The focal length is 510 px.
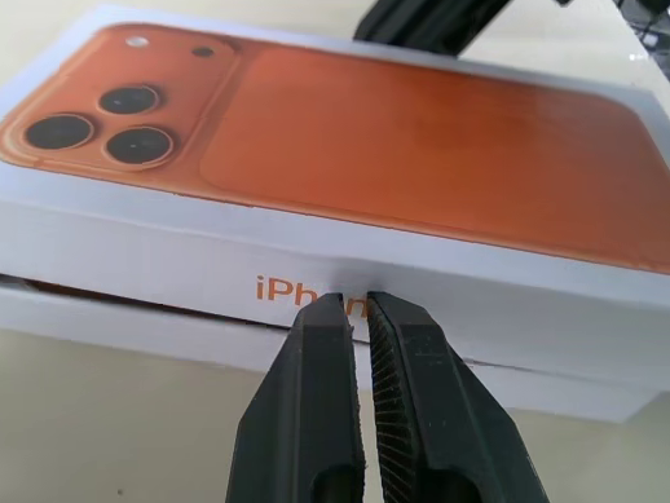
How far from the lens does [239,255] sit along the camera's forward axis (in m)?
0.099

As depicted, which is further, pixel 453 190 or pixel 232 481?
pixel 453 190

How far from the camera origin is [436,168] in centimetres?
11.8

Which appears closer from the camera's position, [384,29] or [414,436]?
[414,436]

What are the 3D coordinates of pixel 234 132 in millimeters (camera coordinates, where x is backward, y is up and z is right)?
(-119, 28, -23)

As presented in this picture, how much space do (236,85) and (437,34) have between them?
0.235 feet

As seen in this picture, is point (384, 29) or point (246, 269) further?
point (384, 29)

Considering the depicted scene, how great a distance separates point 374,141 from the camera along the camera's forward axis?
12.2 centimetres

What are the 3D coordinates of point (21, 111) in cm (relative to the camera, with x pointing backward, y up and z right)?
(-11.6, 3.3, -7.4)

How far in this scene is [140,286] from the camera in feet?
0.365

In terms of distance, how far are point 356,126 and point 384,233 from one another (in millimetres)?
38

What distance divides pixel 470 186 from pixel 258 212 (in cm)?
4.7

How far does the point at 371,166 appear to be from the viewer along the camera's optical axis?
0.115m

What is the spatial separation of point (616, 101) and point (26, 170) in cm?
16.0

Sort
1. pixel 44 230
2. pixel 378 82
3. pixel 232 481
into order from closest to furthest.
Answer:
pixel 232 481
pixel 44 230
pixel 378 82

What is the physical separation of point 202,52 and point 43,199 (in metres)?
0.070

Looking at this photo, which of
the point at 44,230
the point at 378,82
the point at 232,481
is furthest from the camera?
the point at 378,82

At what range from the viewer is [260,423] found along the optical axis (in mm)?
64

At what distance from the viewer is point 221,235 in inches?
3.78

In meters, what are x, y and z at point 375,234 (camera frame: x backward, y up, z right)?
(-0.100, 0.003, 0.008)

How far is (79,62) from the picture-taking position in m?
0.135

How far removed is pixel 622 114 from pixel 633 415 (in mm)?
86

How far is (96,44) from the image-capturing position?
0.143m
